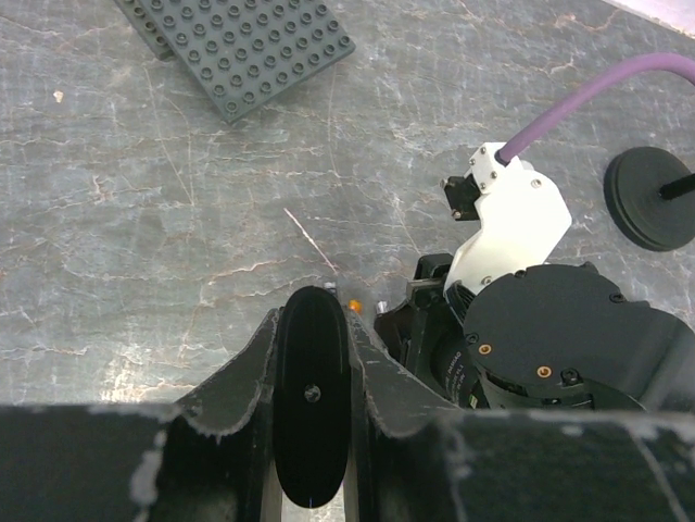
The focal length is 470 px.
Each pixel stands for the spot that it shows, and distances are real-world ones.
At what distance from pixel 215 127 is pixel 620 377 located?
1.134 feet

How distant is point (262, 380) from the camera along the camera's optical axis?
92 millimetres

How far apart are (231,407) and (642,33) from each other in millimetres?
693

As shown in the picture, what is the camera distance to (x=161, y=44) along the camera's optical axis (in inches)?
15.02

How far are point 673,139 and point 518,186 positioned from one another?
1.433 feet

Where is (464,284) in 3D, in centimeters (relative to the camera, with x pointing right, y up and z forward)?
(6.2, -1.3, 25.6)

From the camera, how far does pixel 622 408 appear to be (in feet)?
0.465

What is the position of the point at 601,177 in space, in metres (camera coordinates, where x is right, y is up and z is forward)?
(0.265, 0.087, 0.503)

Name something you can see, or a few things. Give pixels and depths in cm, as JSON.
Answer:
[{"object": "slim black remote control", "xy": [312, 413], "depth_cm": 9.8}]

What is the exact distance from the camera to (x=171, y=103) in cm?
38.2

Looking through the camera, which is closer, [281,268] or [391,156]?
[281,268]

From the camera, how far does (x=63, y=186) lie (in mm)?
341

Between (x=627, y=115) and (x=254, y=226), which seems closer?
(x=254, y=226)

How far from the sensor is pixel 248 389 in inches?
3.37

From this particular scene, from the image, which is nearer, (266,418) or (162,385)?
(266,418)

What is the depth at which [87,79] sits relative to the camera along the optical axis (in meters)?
0.366

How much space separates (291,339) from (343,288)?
0.291m

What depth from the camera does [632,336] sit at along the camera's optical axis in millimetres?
150
